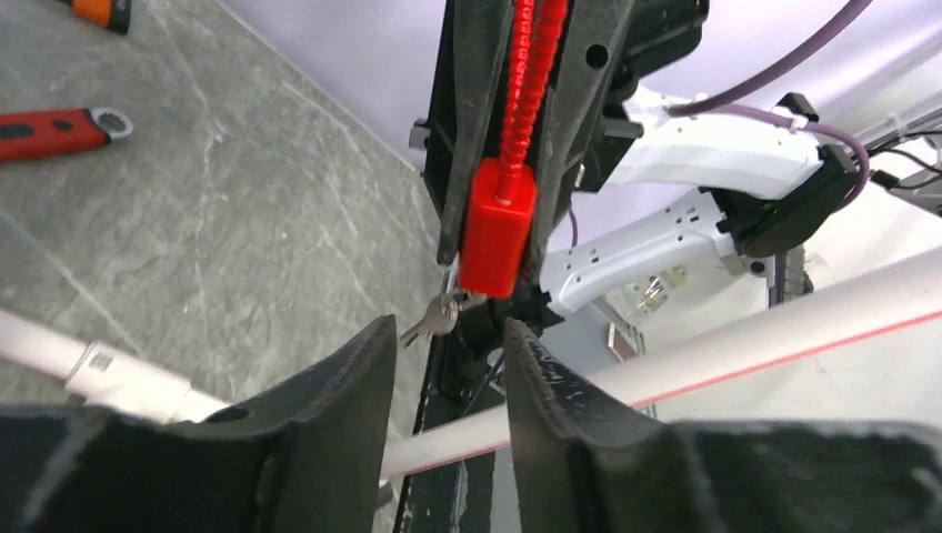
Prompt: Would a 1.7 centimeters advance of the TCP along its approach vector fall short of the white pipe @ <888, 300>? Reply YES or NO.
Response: YES.

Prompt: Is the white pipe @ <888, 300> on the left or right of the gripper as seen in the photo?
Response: Should be right.

